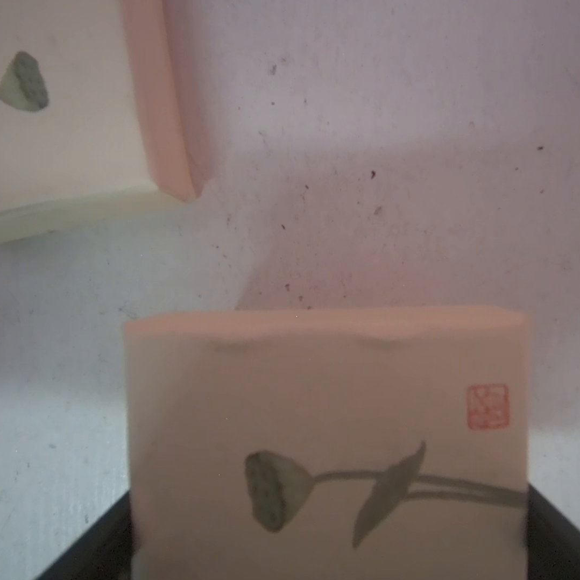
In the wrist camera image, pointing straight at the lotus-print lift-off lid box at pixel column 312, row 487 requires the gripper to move up.
